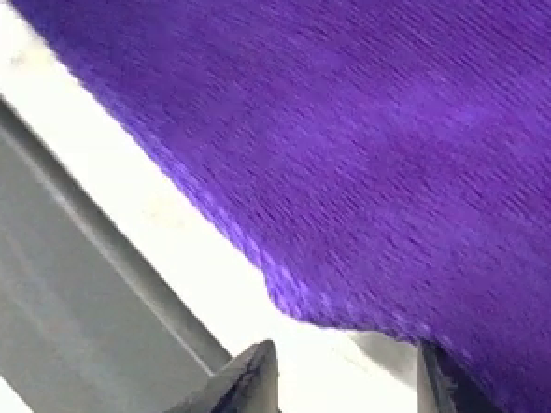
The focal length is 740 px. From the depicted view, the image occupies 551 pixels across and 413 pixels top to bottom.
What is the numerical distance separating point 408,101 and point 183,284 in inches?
3.75

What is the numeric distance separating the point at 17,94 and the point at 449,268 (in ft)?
0.445

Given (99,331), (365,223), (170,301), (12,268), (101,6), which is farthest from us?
(12,268)

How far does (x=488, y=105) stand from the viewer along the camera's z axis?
0.112 m

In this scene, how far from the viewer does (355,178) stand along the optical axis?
13.4 centimetres

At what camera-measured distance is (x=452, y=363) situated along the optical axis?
0.412 feet

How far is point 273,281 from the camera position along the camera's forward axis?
0.151 metres

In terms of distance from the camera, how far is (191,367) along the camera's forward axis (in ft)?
0.687

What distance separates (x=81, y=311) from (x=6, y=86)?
0.070m

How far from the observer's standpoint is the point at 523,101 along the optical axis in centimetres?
10.7

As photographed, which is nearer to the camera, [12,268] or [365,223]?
[365,223]

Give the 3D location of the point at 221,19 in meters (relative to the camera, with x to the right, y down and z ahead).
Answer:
(-0.010, -0.035, 0.143)

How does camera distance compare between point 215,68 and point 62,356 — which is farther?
point 62,356

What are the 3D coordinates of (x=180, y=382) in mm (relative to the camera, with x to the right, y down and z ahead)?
(-27, 51, 216)

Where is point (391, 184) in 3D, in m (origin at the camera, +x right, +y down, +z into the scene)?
(0.021, -0.004, 0.130)

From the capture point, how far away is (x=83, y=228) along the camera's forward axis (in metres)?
0.217

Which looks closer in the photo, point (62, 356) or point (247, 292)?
point (247, 292)

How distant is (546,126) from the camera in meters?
0.106

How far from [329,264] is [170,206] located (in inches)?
2.22

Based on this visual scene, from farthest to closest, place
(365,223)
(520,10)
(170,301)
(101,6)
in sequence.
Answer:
(170,301), (101,6), (365,223), (520,10)

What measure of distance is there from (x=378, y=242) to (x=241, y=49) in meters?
0.044

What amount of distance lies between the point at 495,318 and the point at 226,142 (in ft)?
0.207

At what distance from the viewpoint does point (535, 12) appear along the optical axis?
0.100 metres
